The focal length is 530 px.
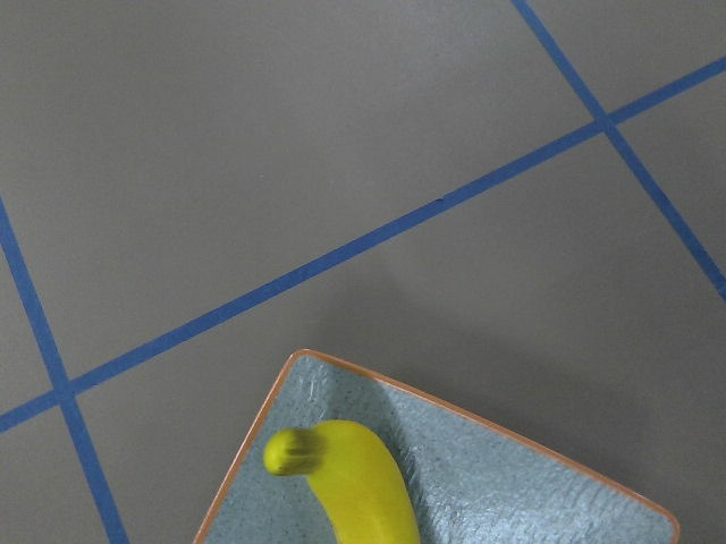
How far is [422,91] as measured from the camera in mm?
380

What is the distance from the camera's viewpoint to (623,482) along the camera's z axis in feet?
1.036

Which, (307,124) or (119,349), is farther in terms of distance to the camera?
(307,124)

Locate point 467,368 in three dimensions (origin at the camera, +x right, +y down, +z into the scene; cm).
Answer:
(6.6, 6.0, 33.1)

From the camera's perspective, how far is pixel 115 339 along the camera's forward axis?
1.092 feet

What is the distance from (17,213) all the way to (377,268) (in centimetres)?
24.4

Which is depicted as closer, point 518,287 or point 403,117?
point 518,287

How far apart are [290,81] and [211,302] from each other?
0.555 ft

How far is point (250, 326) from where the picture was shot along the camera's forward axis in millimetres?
336

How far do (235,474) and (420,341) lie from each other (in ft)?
0.448

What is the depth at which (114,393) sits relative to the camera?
325 millimetres

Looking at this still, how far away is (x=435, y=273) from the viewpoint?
34.6cm

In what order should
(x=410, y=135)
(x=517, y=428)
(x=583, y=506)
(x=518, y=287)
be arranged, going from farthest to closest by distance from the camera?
(x=410, y=135)
(x=518, y=287)
(x=517, y=428)
(x=583, y=506)

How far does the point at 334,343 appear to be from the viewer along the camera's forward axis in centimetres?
33.4

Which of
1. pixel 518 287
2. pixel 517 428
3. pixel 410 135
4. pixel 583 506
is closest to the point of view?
pixel 583 506

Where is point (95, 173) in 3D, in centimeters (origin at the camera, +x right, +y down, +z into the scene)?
(-18.3, -6.9, 36.1)

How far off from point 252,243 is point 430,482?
186 mm

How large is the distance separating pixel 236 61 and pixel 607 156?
0.274m

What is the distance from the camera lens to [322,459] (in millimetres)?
234

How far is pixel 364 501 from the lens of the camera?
0.240m

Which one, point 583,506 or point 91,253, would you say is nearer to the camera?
point 583,506

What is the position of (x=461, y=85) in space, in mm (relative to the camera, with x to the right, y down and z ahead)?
(71, -137, 381)

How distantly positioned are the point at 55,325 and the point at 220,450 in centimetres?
13.4
